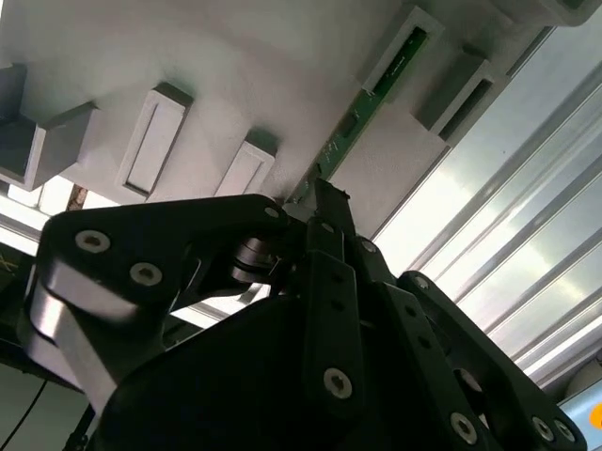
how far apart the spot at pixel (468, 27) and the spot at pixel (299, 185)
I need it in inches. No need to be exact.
They're about 4 in apart.
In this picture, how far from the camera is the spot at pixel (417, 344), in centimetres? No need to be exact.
8 cm from the camera.
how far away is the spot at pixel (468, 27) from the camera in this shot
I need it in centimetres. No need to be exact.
Roughly 16 cm.
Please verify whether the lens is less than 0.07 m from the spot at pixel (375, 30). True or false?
False.
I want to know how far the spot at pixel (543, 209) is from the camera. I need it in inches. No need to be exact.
Maybe 8 in.
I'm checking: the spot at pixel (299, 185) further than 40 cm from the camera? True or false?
False.
